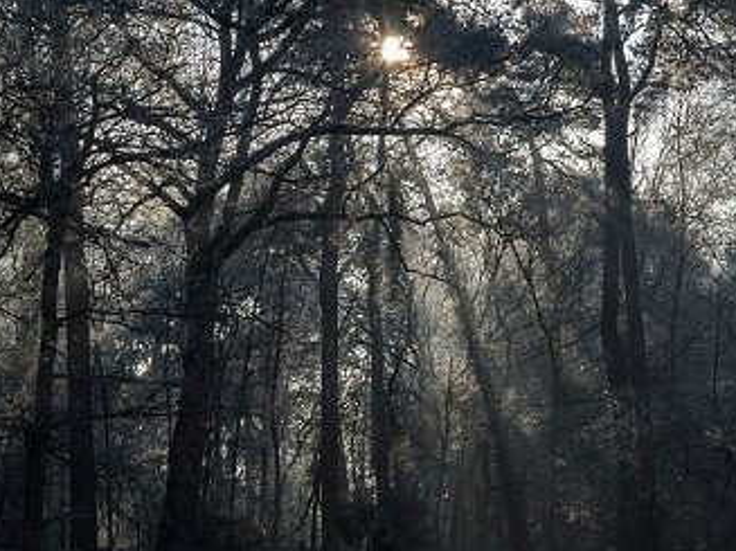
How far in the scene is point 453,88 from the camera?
73.7 feet

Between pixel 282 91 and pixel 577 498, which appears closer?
pixel 282 91

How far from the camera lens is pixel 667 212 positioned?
37.0 meters

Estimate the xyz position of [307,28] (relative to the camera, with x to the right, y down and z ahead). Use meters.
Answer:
(-0.86, -3.48, 22.04)

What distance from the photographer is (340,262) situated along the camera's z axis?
32.2 meters

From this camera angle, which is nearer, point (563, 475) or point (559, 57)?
point (559, 57)

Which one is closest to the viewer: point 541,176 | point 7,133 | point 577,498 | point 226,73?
point 7,133

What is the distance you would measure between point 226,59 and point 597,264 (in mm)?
20443

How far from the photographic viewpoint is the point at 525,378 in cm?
4447

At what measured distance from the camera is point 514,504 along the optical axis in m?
35.9

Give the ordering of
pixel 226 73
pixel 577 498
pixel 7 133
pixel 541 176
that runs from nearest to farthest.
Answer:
pixel 7 133 < pixel 226 73 < pixel 541 176 < pixel 577 498

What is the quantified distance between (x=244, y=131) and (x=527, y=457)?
22.6 metres

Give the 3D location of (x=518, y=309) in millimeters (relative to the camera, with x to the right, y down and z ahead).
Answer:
(3941, 877, 41708)

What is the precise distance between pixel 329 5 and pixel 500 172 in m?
5.22

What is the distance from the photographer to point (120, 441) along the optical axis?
29.5 metres

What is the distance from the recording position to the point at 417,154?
1043 inches

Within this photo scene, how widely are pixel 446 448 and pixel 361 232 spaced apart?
56.8ft

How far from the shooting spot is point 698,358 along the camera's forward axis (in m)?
43.0

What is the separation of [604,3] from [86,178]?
17.2m

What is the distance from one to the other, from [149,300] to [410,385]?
24.1m

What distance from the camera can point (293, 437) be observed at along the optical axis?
4985 cm

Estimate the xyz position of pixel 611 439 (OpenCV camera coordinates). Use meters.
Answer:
(5.07, 3.43, 33.50)

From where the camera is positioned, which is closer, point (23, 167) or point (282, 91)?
point (23, 167)
